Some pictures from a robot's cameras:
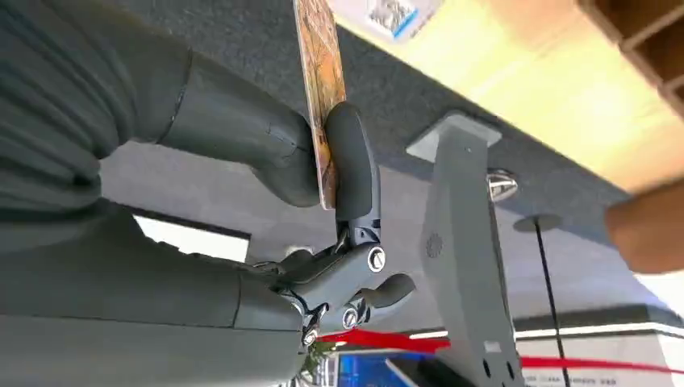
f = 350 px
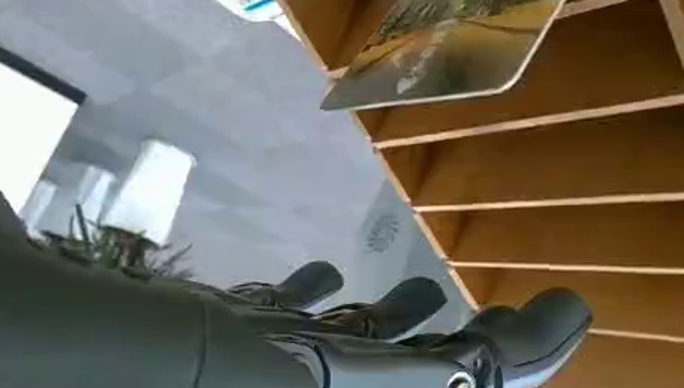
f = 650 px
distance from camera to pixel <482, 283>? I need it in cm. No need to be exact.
about 21 cm
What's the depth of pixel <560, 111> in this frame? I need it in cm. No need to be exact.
about 14 cm
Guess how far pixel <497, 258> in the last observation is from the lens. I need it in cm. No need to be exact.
about 19 cm
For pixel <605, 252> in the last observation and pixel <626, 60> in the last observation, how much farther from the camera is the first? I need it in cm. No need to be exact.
about 3 cm
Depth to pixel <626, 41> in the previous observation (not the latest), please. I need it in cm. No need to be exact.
about 13 cm
